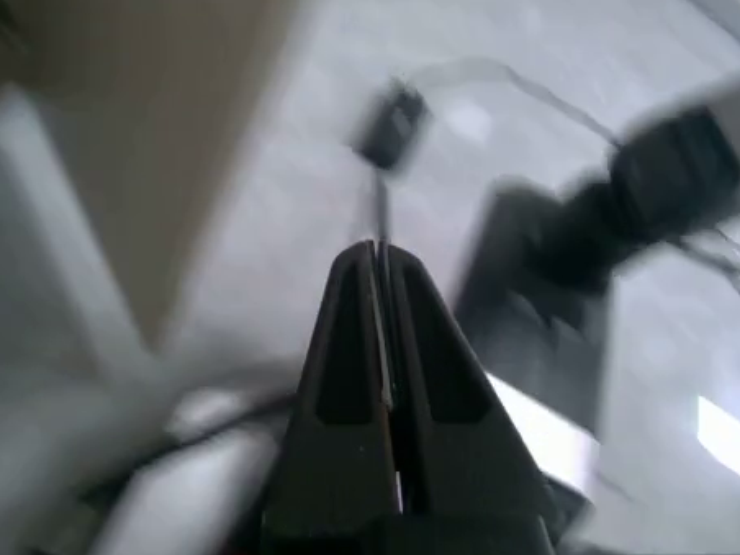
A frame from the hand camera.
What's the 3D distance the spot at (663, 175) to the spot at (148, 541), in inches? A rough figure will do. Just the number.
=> 20
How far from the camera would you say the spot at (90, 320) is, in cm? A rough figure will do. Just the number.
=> 74
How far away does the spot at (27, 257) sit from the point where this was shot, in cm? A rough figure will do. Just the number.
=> 72
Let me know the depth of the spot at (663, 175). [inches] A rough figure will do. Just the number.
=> 15
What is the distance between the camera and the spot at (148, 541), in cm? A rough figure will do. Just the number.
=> 45
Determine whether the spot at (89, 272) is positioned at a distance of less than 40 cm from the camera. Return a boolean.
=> False
